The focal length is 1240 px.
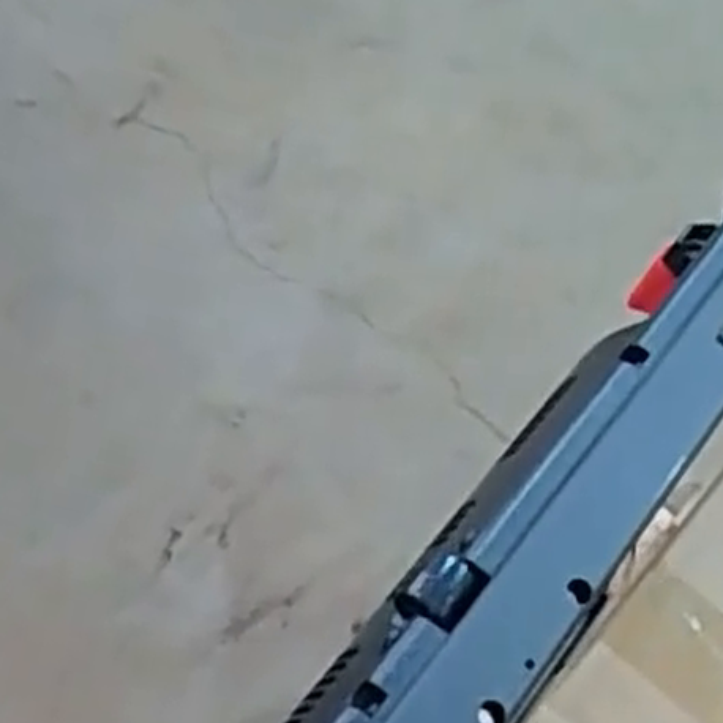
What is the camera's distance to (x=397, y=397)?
1655 millimetres

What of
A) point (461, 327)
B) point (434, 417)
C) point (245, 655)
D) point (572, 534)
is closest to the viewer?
point (572, 534)

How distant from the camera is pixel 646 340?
45.3cm

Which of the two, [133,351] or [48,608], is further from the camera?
[133,351]

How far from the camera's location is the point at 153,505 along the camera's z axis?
1.592m

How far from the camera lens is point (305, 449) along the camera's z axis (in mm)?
1623

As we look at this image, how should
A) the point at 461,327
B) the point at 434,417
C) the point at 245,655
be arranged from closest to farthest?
the point at 245,655 < the point at 434,417 < the point at 461,327

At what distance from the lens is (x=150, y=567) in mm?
1536

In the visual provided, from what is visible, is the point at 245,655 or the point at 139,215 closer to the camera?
the point at 245,655

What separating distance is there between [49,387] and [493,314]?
2.096 ft

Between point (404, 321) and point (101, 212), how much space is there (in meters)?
0.492

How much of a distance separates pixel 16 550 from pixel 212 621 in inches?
10.42

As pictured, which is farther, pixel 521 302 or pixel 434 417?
pixel 521 302

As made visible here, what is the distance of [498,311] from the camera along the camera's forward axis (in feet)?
5.954

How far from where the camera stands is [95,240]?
71.83 inches

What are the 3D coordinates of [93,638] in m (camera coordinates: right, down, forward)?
(-0.320, 0.330, 1.493)

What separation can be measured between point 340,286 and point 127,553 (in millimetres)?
513

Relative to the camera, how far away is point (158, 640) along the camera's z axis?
1.492 metres

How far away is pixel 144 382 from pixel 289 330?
212mm

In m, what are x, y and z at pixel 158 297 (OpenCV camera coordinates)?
(-0.287, -0.091, 1.749)

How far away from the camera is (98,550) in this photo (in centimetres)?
155.3

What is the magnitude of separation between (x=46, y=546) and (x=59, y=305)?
36.8cm

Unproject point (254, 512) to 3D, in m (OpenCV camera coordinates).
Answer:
(-0.136, 0.191, 1.580)
